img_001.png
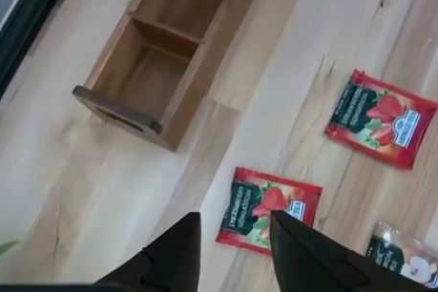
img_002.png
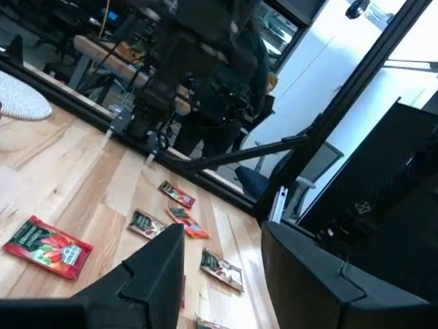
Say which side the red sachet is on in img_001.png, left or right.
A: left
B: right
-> B
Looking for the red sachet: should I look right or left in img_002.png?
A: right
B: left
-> B
